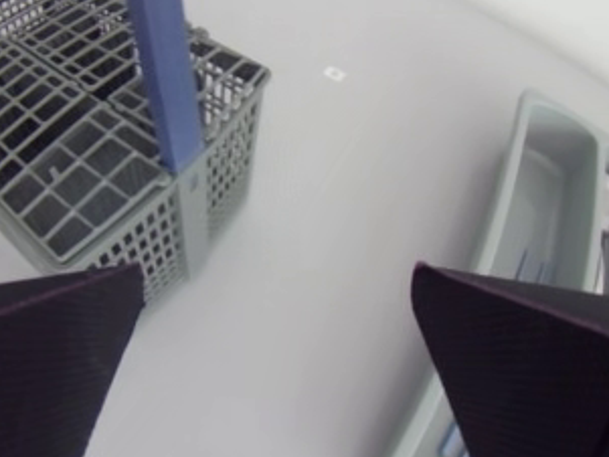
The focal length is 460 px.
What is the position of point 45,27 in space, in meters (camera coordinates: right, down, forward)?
(-0.155, -0.115, 0.224)

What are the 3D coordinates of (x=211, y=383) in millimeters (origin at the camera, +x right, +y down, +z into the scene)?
(-54, 94, 262)

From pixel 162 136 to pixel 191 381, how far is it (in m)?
0.157

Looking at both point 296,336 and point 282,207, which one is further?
point 282,207

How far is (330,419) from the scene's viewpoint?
0.262 m

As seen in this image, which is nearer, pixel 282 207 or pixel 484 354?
pixel 484 354

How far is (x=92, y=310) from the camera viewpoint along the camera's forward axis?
79mm

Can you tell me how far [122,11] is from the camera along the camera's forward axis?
0.238 metres

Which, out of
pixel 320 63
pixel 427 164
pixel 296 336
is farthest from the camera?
pixel 320 63

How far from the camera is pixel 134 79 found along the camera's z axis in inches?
8.21

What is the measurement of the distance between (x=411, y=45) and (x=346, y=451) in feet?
1.331

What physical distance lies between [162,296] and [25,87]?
0.150 meters

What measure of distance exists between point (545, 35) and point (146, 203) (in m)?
0.583

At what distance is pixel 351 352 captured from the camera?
0.938 ft

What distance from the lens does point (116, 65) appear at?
0.713ft

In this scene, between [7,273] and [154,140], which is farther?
[7,273]

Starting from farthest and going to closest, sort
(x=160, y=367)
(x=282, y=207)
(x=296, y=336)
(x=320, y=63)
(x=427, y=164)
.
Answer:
1. (x=320, y=63)
2. (x=427, y=164)
3. (x=282, y=207)
4. (x=296, y=336)
5. (x=160, y=367)

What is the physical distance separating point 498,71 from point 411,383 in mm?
366

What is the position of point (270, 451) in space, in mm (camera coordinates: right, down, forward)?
(-18, 132, 247)

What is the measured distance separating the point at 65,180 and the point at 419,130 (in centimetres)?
31.0

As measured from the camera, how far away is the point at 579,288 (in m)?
0.278

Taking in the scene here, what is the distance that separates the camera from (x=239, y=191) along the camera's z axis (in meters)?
0.294

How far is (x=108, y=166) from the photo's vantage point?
184mm
